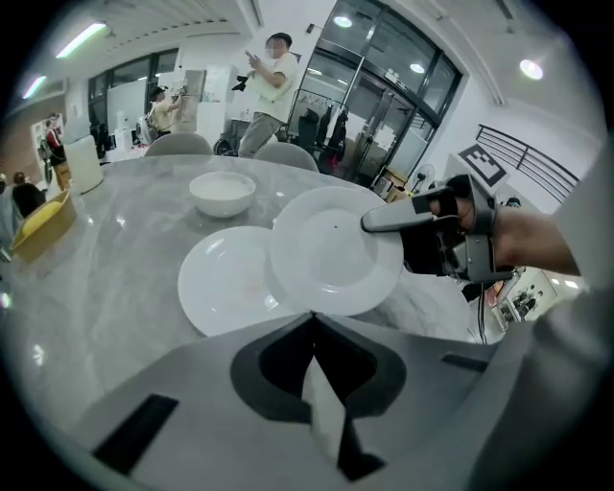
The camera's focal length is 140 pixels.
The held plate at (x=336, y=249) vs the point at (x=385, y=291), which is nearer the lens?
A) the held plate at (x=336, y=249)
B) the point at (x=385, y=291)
B)
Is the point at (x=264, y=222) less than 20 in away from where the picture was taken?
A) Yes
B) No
A)
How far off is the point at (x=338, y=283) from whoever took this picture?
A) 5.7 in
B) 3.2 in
A)
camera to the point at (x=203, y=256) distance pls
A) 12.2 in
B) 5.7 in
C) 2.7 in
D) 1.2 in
B)
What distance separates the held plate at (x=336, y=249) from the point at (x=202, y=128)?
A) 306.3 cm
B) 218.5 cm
A)
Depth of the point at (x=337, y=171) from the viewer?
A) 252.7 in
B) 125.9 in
B)
